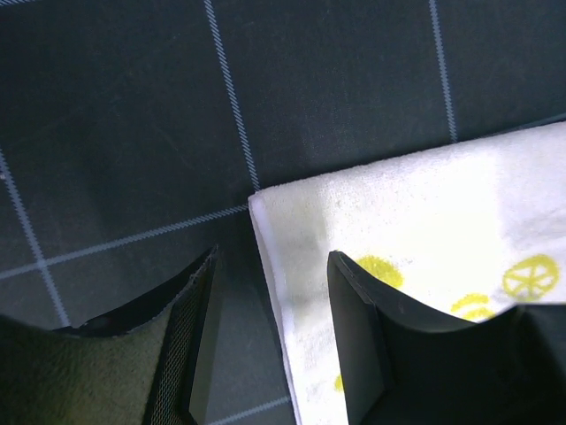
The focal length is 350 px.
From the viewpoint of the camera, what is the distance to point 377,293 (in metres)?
0.092

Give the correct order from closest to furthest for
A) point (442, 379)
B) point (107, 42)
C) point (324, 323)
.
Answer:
1. point (442, 379)
2. point (107, 42)
3. point (324, 323)

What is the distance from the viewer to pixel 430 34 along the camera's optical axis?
17.3 cm

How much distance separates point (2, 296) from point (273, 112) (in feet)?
0.493

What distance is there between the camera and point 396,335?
63mm

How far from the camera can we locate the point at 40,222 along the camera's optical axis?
0.154 m

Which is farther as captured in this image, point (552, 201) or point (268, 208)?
point (552, 201)

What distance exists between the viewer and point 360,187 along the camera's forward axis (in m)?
0.163

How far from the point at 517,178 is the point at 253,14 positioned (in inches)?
6.28

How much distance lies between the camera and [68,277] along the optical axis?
0.160 metres

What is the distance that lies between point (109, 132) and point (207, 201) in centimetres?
5.3

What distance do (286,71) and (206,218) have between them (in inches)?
3.14

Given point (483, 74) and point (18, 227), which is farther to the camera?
point (483, 74)

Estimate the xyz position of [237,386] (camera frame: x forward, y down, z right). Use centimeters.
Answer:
(18.3, 9.1, -2.5)

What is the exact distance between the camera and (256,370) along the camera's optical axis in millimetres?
184

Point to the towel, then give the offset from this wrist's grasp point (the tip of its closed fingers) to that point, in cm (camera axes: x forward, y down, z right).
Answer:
[424,212], offset (2.6, -1.9, 7.5)

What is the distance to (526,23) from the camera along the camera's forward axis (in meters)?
0.182

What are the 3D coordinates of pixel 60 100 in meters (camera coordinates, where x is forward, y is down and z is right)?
(0.149, -0.049, -0.097)
